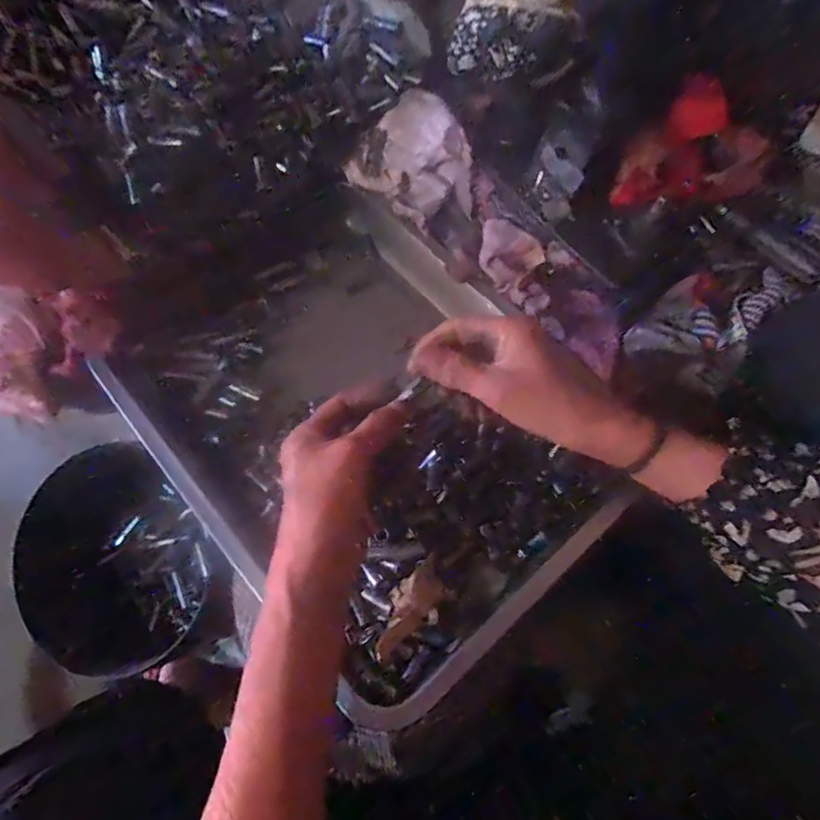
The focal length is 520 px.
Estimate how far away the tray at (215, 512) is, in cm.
41.8
